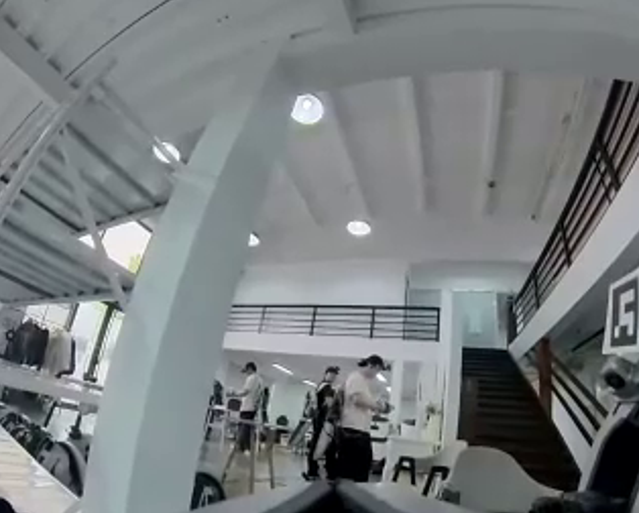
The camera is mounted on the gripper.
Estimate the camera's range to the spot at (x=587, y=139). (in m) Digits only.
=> 4.36
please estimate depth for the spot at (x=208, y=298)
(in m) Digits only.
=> 0.91
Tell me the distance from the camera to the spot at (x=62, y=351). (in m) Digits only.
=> 4.22
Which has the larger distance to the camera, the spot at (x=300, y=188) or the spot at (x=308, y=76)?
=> spot at (x=300, y=188)
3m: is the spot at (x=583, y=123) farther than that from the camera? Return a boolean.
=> true
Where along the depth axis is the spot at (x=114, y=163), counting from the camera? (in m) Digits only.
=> 1.12
